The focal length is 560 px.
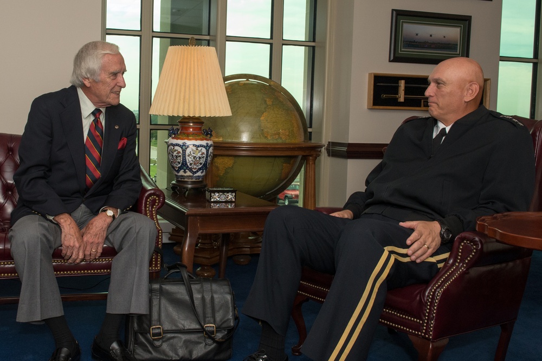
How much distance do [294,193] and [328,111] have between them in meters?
0.91

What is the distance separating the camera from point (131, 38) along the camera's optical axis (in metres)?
5.00

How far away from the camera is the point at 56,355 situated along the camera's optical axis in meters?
2.47

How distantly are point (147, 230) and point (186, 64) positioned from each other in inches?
56.7

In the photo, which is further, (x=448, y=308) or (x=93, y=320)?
(x=93, y=320)

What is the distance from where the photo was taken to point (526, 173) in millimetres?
2428

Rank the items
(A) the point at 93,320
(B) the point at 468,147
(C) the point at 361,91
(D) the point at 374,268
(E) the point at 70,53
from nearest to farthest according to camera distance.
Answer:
(D) the point at 374,268
(B) the point at 468,147
(A) the point at 93,320
(E) the point at 70,53
(C) the point at 361,91

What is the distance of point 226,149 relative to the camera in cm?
421

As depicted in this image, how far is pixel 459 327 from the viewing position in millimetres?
2223

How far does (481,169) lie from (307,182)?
2.14 meters

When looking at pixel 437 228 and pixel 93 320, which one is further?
pixel 93 320

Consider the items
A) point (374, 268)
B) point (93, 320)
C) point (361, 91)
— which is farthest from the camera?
point (361, 91)

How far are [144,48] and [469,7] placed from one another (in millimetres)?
2995

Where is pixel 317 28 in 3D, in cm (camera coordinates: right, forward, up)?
(45, 551, 148)

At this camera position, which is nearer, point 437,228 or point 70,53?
point 437,228

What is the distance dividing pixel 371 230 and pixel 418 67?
331cm

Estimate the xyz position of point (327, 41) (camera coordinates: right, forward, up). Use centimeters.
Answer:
(54, 534, 131)

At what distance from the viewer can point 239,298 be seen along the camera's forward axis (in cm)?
357

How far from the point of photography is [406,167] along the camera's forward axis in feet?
9.04

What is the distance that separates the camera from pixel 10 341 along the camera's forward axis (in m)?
2.79

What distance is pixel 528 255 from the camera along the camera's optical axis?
8.12 feet

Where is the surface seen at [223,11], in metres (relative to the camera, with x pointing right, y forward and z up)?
(-0.43, 5.06, 1.52)

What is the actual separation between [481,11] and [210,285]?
13.1 feet
